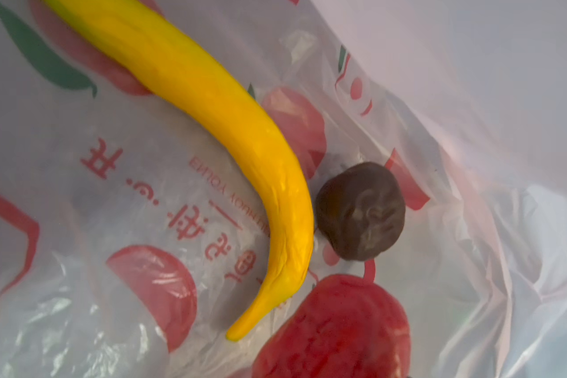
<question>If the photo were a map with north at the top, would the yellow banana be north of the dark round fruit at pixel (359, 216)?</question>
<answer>yes</answer>
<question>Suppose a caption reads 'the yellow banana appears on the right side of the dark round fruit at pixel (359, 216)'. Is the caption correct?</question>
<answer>no</answer>
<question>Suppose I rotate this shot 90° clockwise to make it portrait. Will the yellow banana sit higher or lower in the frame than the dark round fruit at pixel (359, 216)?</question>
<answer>higher</answer>
